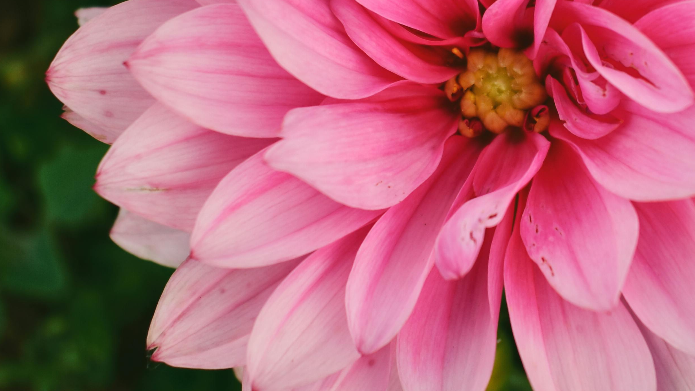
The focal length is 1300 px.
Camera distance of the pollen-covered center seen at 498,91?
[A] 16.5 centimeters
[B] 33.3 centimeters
[A] 16.5 centimeters
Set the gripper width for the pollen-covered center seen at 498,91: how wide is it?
1.3 centimeters.
